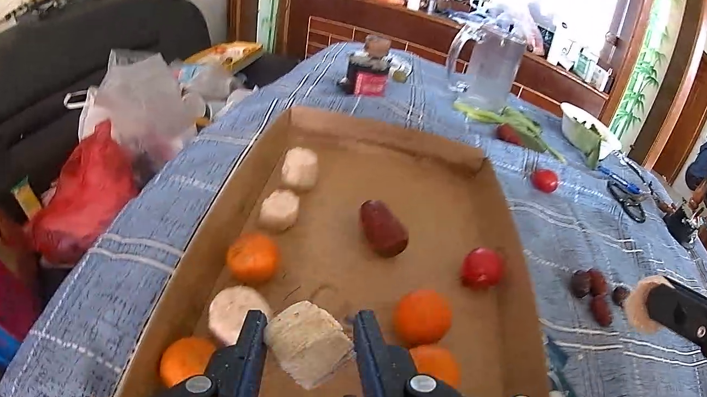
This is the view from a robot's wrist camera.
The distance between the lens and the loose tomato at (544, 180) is 12.7 inches.
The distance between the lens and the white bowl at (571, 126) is 17.6 inches.
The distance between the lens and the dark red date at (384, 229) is 8.6 inches.
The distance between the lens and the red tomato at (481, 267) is 8.0 inches.
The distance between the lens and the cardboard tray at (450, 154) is 11.7 inches.
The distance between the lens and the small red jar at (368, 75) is 15.5 inches.
